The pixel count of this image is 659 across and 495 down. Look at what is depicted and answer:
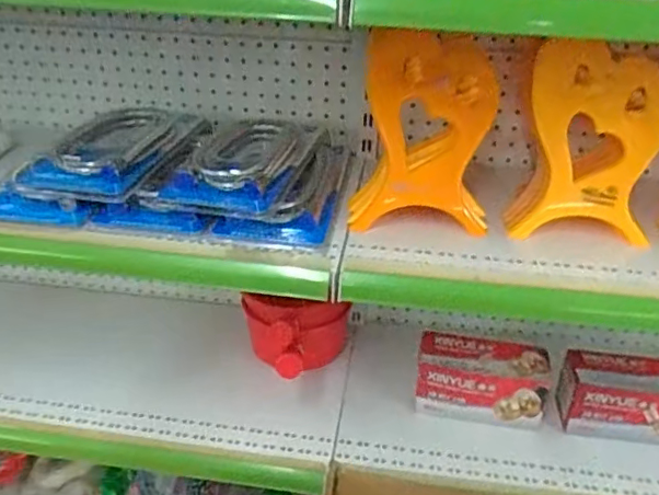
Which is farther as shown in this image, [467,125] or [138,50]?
[138,50]

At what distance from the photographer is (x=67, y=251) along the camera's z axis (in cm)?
70.2

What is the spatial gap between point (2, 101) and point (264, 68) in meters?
0.503

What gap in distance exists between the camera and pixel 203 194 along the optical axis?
72.9 centimetres

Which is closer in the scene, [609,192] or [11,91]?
[609,192]

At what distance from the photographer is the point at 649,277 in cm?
67.1

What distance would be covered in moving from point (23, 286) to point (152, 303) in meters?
0.292

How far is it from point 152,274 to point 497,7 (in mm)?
454

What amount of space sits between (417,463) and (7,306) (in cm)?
90.7

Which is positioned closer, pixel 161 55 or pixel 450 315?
pixel 161 55

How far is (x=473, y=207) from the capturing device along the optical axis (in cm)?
74.9

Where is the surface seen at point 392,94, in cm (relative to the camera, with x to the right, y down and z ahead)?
(8.1, -19.7, 78.9)

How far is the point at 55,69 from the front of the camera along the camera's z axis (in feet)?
3.356

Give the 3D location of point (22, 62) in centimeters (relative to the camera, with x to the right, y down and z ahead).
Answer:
(-51.8, -31.1, 103.1)

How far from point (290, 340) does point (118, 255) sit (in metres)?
0.265

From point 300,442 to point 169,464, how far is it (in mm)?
191

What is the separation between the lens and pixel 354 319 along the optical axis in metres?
1.137

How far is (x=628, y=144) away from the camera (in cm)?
71.1

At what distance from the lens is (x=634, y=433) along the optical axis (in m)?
0.894

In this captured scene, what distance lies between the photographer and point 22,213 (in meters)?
0.755

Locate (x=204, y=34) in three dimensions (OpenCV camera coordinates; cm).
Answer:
(-19.0, -32.3, 92.7)

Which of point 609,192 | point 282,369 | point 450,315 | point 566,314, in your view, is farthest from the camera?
point 450,315

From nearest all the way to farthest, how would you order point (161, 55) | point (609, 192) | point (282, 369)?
point (609, 192) → point (282, 369) → point (161, 55)
